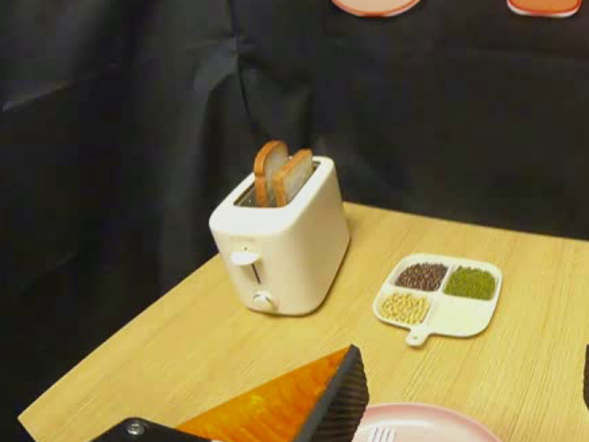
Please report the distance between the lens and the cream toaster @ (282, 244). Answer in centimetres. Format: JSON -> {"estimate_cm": 51.4}
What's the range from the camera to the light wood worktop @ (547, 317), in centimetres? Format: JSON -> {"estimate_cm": 47.4}
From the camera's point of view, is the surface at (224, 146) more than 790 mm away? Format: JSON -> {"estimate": true}
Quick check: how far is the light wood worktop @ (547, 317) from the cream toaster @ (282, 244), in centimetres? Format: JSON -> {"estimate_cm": 34.0}
